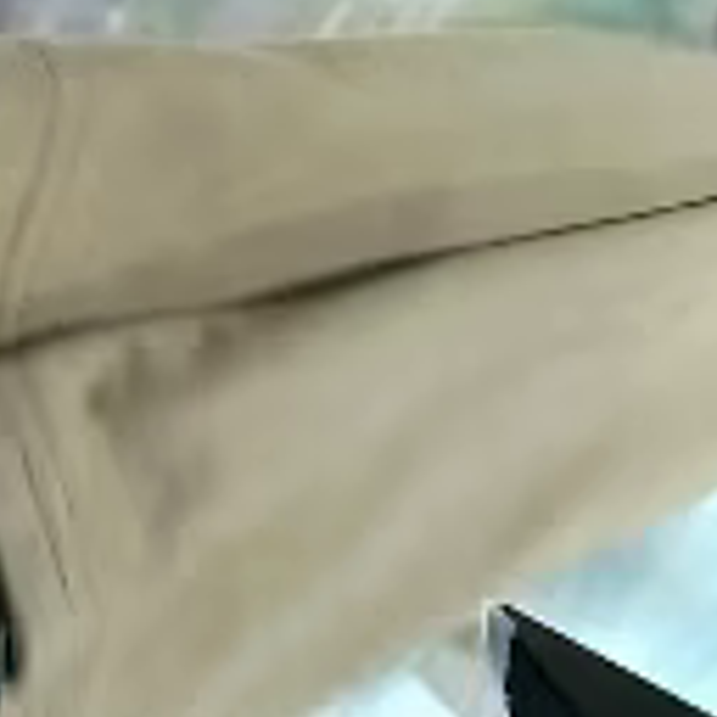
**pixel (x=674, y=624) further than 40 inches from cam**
no

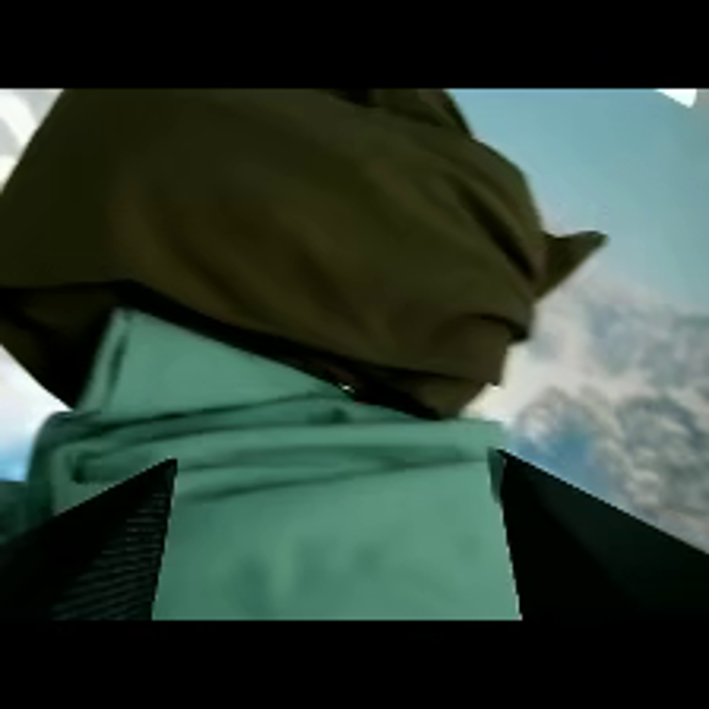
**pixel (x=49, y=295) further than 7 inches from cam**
yes

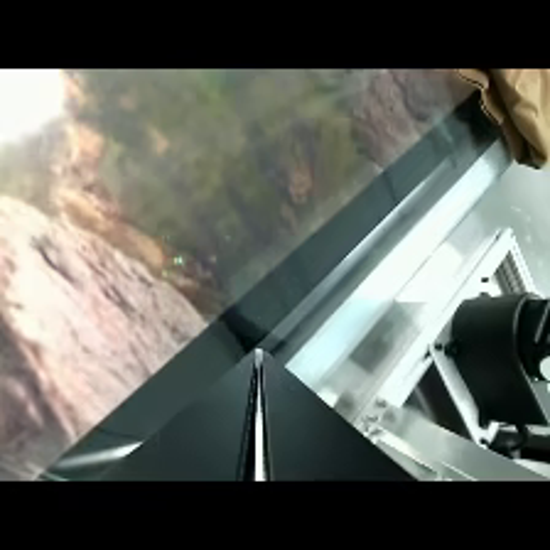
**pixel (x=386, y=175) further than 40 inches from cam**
no

